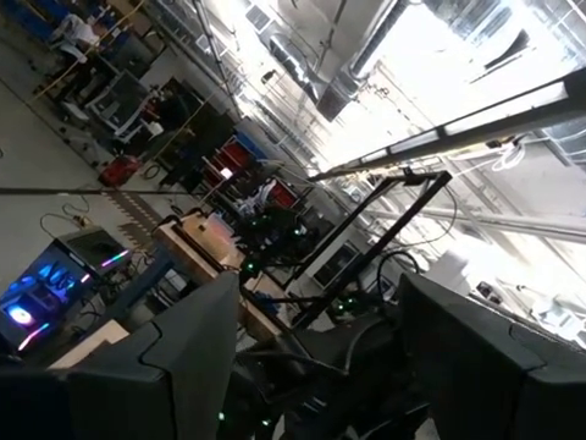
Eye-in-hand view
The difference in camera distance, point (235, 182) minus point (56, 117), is -1.4 m.
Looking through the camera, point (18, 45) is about 4.8 m away.
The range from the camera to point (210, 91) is 5.2 m.
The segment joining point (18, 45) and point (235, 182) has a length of 3.8 m.
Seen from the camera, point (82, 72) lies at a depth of 4.8 m.
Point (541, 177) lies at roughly 3.5 m from the camera.
